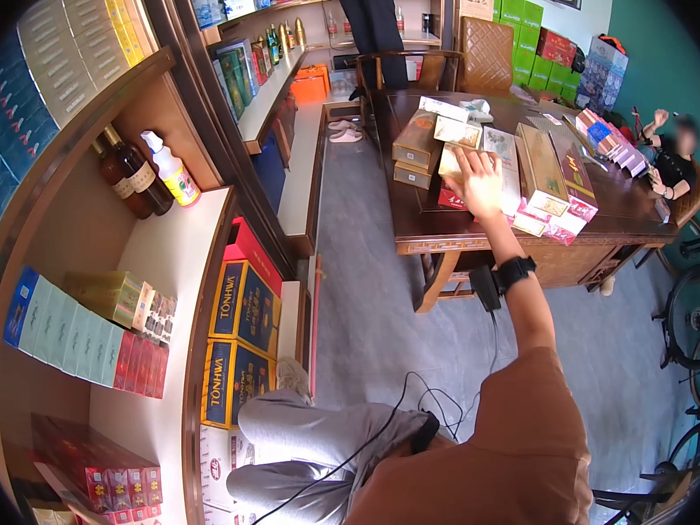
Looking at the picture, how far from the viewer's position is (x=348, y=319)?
118.3 centimetres

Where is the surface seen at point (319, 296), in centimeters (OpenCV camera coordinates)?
(-14.0, 15.9, 124.4)

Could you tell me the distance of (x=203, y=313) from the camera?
0.477m

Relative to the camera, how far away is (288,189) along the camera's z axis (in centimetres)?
134.8

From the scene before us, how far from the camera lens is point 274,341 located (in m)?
0.901

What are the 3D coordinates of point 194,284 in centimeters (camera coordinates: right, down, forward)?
(-32.5, 4.5, 49.2)

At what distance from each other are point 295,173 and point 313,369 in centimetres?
101.6

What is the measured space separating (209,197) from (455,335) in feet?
3.541

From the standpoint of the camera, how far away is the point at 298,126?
1.653m

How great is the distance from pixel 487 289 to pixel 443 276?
0.521 m

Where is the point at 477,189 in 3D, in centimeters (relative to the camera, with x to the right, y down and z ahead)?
(18.7, -10.8, 35.4)

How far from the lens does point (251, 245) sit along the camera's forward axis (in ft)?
2.646

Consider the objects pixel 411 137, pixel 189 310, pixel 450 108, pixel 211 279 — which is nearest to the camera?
pixel 450 108

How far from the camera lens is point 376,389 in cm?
101.2

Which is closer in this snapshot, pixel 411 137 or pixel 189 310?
pixel 189 310

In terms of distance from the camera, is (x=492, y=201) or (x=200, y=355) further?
(x=200, y=355)

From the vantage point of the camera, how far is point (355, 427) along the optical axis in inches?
17.16

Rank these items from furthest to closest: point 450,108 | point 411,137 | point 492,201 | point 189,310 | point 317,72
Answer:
point 317,72
point 411,137
point 189,310
point 450,108
point 492,201

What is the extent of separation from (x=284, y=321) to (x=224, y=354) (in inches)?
15.20

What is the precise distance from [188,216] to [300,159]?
1.009 meters

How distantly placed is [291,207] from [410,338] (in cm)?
82.9

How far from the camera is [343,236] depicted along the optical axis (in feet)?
4.614

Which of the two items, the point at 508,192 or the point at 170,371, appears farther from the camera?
the point at 508,192
